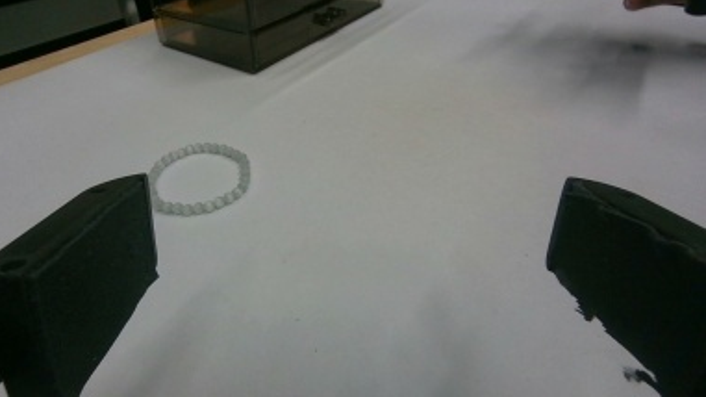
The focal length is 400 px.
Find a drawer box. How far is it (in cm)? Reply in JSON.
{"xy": [245, 49], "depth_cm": 34.2}
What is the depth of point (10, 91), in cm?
34.0
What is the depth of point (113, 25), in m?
1.615
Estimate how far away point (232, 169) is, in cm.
24.6
